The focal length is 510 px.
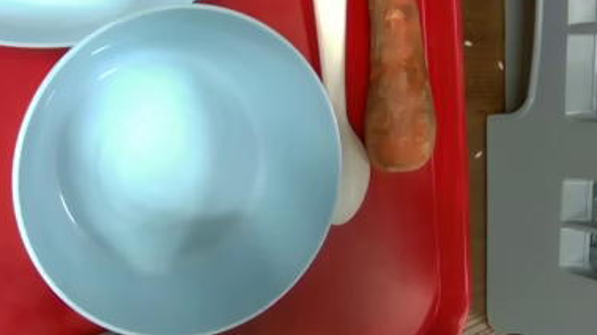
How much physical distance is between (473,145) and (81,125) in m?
0.237

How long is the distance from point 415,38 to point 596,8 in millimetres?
110

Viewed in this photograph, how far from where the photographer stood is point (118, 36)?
0.566 ft

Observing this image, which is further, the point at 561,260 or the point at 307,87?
the point at 561,260

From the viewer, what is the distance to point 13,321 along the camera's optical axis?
0.199 m

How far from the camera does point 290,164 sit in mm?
225

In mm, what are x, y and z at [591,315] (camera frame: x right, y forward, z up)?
(177, 298, -90)

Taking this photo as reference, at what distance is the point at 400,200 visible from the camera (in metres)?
0.299

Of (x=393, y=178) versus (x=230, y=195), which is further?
(x=393, y=178)

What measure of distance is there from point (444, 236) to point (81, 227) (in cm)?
21.3

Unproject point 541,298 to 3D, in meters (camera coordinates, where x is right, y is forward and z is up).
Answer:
(0.158, 0.324, -0.085)

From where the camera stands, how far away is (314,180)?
0.217 metres

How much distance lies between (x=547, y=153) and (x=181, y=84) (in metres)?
0.217

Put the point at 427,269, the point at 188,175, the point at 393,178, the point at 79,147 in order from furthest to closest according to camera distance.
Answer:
the point at 427,269, the point at 393,178, the point at 188,175, the point at 79,147

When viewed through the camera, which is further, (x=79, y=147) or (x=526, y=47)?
(x=526, y=47)

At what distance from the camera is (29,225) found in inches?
6.19

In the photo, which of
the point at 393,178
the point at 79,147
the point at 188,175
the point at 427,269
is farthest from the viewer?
the point at 427,269

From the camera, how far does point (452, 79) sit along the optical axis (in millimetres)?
292

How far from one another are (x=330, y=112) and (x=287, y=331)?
12.7cm

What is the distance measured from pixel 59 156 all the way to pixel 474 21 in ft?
0.807

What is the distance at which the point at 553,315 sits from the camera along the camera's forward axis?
1.045 ft

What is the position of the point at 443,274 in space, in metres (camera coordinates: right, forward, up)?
(0.094, 0.326, -0.070)

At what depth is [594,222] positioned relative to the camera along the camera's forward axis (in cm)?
29.1
